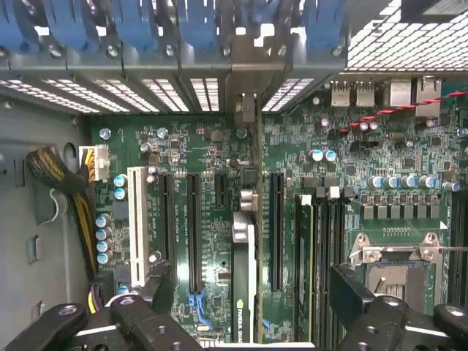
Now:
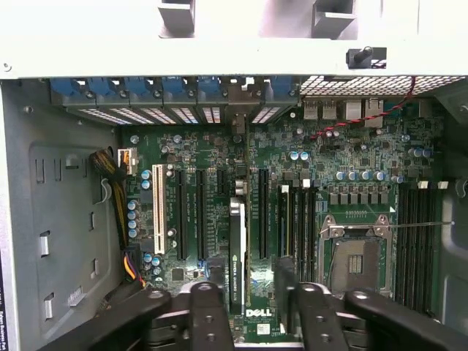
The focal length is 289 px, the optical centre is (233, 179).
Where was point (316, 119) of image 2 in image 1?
[347, 106]
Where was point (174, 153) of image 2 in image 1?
[158, 152]
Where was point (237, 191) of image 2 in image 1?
[243, 204]
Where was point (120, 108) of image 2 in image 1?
[59, 79]
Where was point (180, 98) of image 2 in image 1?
[151, 59]
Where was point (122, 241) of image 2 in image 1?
[90, 268]
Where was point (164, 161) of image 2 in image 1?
[145, 162]
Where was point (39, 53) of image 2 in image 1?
out of view
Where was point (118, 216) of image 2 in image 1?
[83, 235]
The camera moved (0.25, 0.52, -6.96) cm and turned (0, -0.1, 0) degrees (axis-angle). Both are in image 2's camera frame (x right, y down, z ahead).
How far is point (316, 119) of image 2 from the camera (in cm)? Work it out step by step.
Match in image 1: (347, 106)
Lens distortion: small
With the camera's turn undone = (347, 106) rotated by (0, 0.1, 0) degrees = (348, 106)
Shift in x = 348 - 316 = 32 px
Pixels from centre = 348 - 233 = 115 px
Depth = (focal length * move right - pixels from centre * move ahead) / shift = (289 * 0.25 - 115 * (-6.96)) / 32 = (72.25 - (-800.4)) / 32 = 872.65 / 32 = 27.3 cm
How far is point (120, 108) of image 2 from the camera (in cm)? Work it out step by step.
Match in image 1: (59, 79)
Lens distortion: small
With the camera's turn undone = (59, 79) rotated by (0, 0.1, 0) degrees = (60, 79)
Shift in x = 60 - 120 = -60 px
Pixels from centre = 60 - 233 = -173 px
Depth = (focal length * move right - pixels from centre * move ahead) / shift = (289 * 0.25 - (-173) * (-6.96)) / (-60) = (72.25 - 1204.08) / (-60) = -1131.83 / (-60) = 18.9 cm
